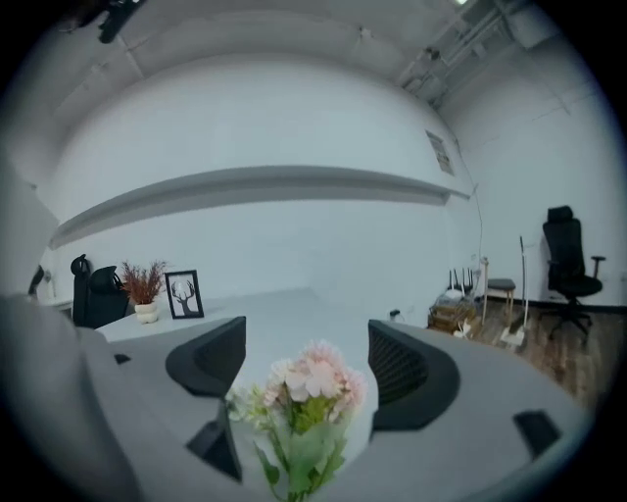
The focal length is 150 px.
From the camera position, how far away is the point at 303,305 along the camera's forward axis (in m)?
0.595

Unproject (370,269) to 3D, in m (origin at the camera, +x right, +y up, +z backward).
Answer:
(0.466, -0.143, -1.038)

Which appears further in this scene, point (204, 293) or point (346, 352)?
point (204, 293)

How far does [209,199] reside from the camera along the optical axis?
2.653ft

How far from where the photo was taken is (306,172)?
0.869 m

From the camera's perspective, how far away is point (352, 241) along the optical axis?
101.3 centimetres

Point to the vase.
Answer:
(145, 312)

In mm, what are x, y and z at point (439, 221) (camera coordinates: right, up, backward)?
(1440, 314, -1292)

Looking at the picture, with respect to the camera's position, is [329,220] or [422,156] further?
[422,156]

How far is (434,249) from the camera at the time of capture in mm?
1238

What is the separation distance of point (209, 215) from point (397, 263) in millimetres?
1412

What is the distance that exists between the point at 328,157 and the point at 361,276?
2.717 feet

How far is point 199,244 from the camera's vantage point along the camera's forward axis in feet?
2.565

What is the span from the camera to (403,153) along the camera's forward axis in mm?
1016

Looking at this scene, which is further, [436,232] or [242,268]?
[436,232]

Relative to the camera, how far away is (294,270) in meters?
0.907

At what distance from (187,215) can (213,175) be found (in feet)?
1.001

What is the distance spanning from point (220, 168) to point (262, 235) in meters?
0.458
